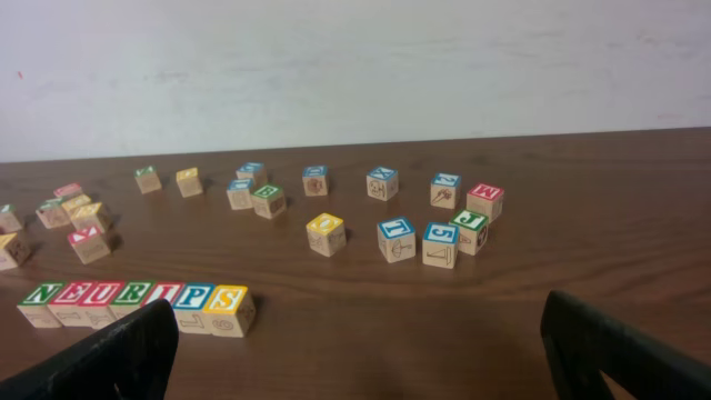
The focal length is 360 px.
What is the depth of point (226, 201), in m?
0.504
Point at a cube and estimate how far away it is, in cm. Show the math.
Position in the image: (440, 238)
Opposite edges: (436, 266), (443, 223)
Span in the image = √((443 − 436)² + (266 − 223)²) = 44 px
True span ≈ 4.2 cm
Depth = focal length × true span ÷ span in the image = 360 × 4.2 ÷ 44 = 34.4 cm
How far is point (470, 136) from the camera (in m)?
0.604
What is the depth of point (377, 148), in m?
0.604
